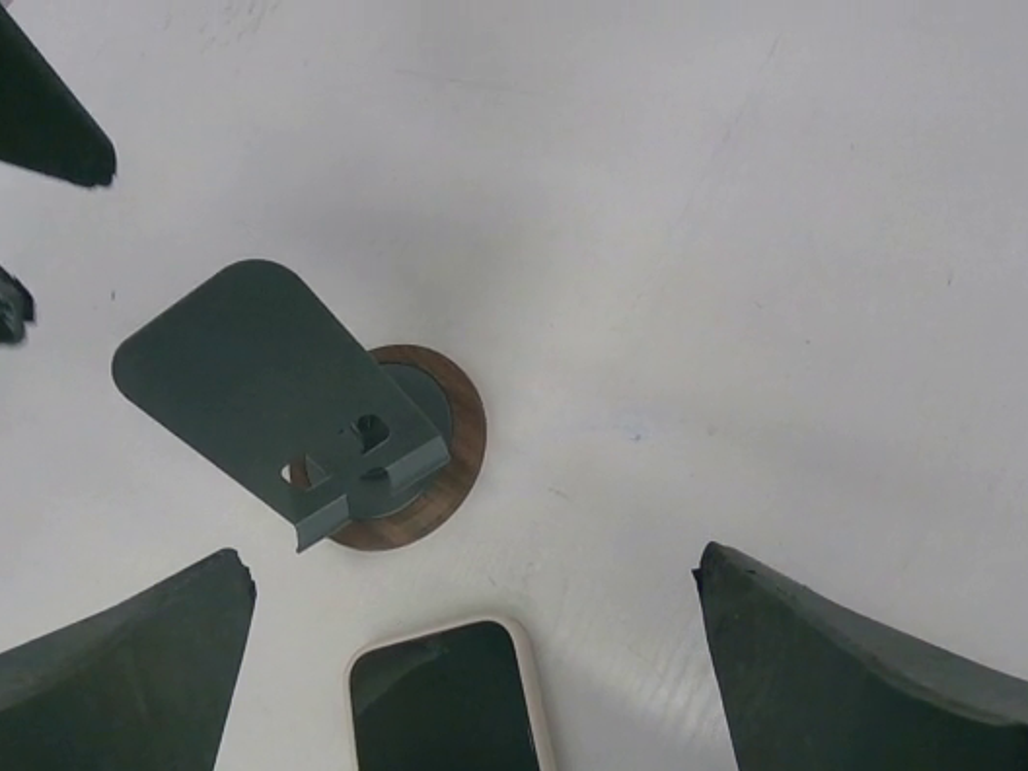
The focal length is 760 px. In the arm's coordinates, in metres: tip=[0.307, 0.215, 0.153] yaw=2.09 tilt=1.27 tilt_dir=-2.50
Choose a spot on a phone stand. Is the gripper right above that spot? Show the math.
Phone stand: pixel (361, 442)
Where the gripper would land: (620, 656)
Error right in the image ≈ -0.077 m
Error up in the image ≈ 0.071 m
Image right, in the arm's axes = (cos(yaw), sin(yaw)) = (cos(2.09), sin(2.09)) = (-0.496, 0.868)
Image up, in the arm's axes = (-sin(yaw), cos(yaw)) = (-0.868, -0.496)
Move = error right × image right + error up × image up = -0.077 × (-0.496, 0.868) + 0.071 × (-0.868, -0.496) = (-0.023, -0.102) m
Target = tip + move = (0.307, 0.215) + (-0.023, -0.102) = (0.284, 0.113) m
Length of the move = √((-0.023)² + (-0.102)²) = 0.105 m
Lined up (within 0.02 m)? 0.105 ≥ 0.02, so no
